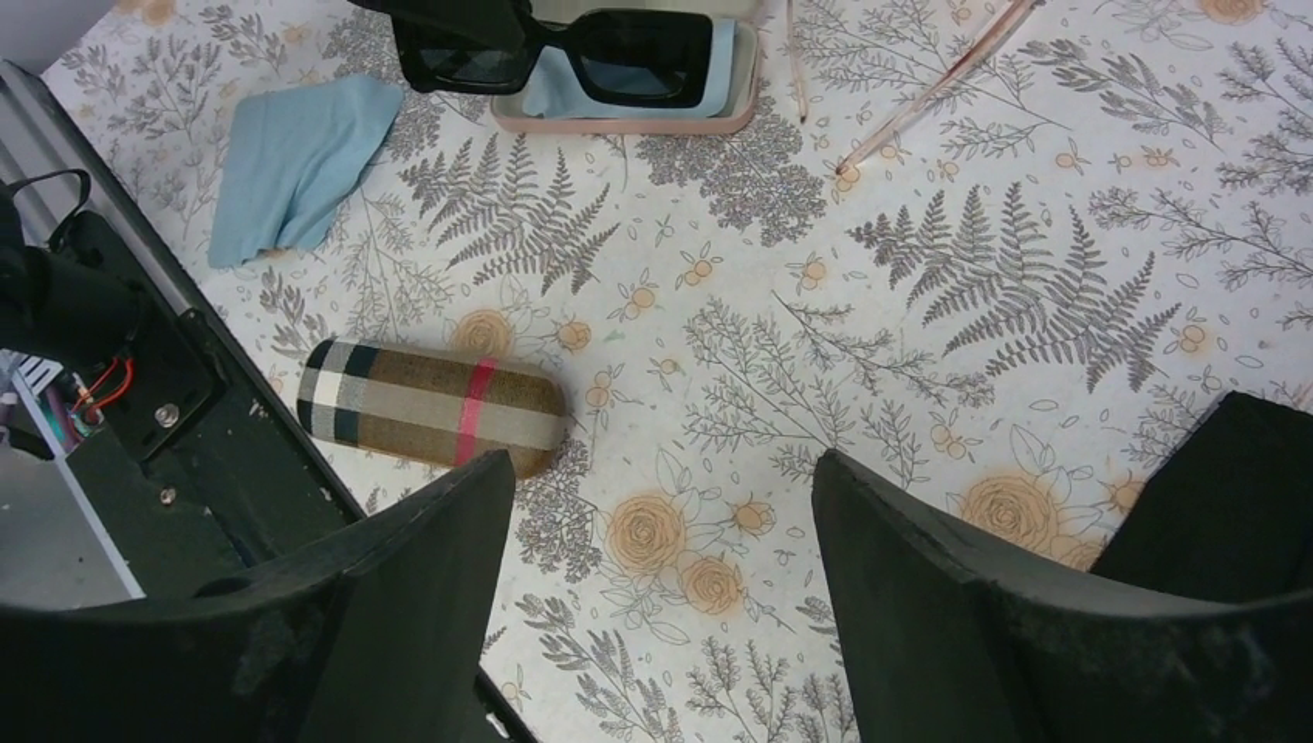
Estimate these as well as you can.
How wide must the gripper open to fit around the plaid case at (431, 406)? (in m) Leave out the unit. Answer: 0.057
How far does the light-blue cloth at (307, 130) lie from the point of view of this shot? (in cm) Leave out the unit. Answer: 45.6
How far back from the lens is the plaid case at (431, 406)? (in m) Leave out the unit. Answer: 0.343
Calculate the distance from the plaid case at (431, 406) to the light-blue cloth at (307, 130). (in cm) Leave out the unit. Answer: 25.1
